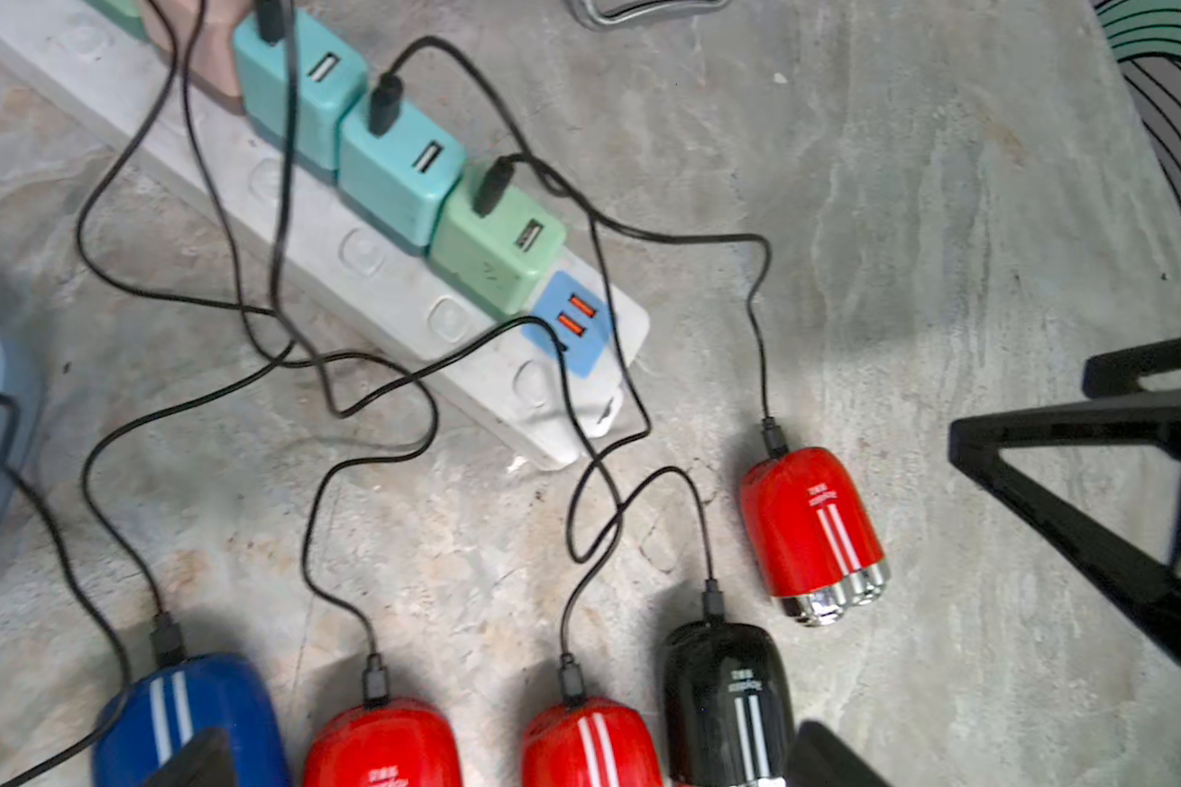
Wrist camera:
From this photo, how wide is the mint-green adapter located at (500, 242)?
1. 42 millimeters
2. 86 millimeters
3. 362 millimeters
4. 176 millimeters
1.
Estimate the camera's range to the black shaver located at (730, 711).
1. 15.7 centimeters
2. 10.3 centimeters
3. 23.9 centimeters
3.
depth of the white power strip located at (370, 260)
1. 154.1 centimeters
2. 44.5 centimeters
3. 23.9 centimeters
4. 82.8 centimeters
3.
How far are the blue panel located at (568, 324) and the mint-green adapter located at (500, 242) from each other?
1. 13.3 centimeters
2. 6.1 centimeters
2.
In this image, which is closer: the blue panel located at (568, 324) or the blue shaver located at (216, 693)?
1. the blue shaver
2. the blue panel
1.
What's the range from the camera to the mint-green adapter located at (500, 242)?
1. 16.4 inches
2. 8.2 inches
2.
